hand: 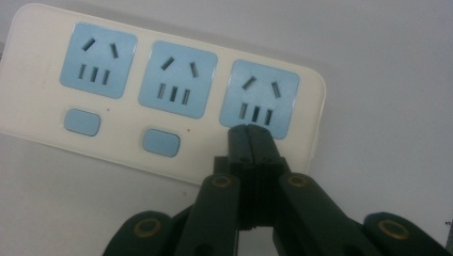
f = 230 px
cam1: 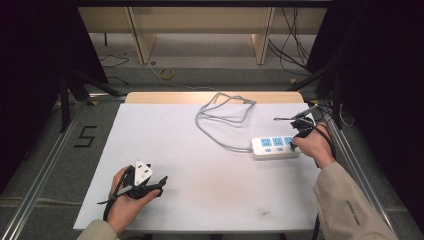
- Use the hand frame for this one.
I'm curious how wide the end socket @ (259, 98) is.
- Probably around 1.3 inches.
